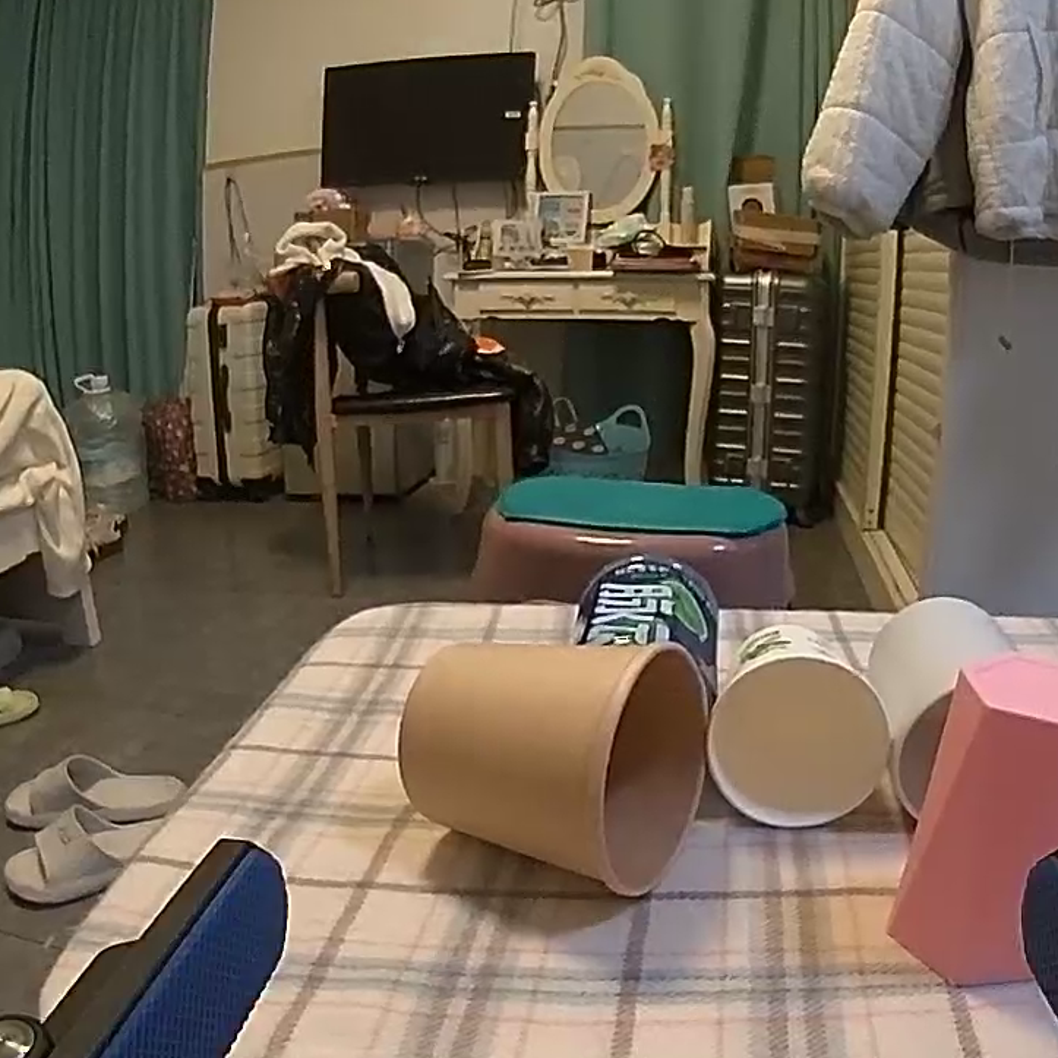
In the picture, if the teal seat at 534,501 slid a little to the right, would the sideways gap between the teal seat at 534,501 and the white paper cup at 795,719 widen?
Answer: No
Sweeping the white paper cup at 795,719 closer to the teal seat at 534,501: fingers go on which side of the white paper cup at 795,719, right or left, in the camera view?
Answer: Right
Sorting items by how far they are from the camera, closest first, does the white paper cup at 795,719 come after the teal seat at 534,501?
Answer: No
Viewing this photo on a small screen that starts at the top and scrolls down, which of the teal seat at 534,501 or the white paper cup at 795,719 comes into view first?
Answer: The teal seat
